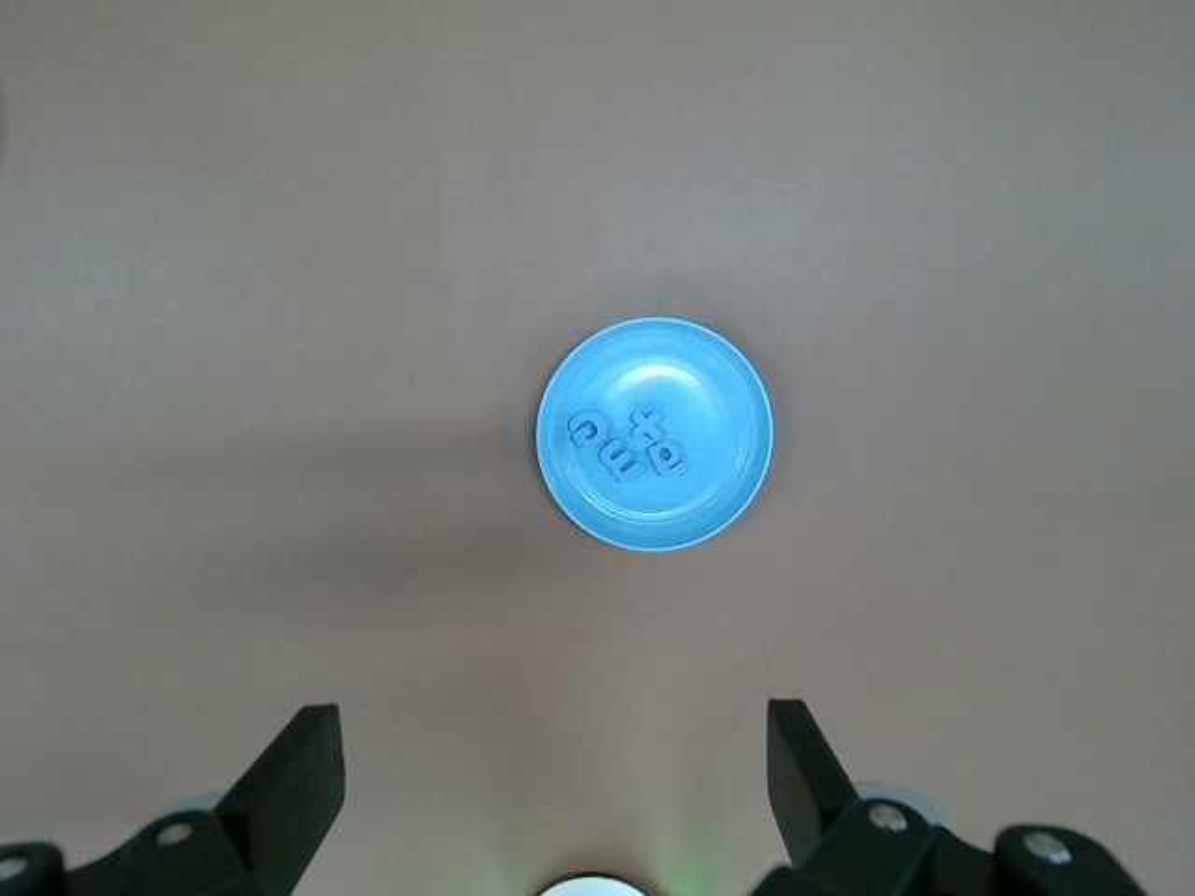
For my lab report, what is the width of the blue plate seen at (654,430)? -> 19.7cm
